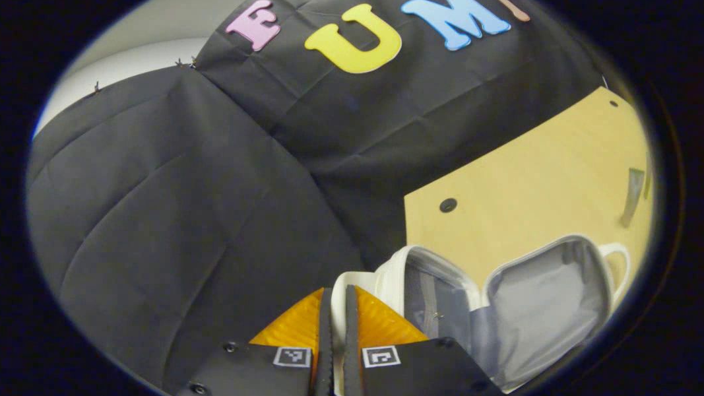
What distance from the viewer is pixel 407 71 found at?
0.67 metres

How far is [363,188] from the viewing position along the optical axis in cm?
106.8

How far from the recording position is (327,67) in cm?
73.0

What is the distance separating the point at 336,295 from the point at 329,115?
0.89 meters

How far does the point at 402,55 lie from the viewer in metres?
0.63

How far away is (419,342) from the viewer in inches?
2.63

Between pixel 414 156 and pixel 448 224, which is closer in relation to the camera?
pixel 448 224

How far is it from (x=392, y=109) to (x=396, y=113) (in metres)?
0.02

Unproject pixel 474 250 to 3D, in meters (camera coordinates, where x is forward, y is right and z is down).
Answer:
(0.445, 0.305, 0.146)

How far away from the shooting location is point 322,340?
78mm

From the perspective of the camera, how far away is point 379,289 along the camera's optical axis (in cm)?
16.0

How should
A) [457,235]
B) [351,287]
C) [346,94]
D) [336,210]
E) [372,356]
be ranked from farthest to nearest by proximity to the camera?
[336,210] > [346,94] > [457,235] > [351,287] > [372,356]

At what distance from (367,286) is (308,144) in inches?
36.95

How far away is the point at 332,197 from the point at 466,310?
984mm

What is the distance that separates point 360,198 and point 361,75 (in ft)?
2.27

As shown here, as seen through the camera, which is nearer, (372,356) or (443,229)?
(372,356)

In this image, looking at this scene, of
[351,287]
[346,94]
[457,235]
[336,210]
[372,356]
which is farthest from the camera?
[336,210]

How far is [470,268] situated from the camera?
0.42 meters

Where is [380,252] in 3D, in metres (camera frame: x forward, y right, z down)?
(1.294, 0.183, 0.392)

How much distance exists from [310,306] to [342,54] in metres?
0.94

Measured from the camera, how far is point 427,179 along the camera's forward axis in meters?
0.93

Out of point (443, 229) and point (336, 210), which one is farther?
point (336, 210)

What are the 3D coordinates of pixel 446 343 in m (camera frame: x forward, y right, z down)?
(0.063, 0.042, 0.070)
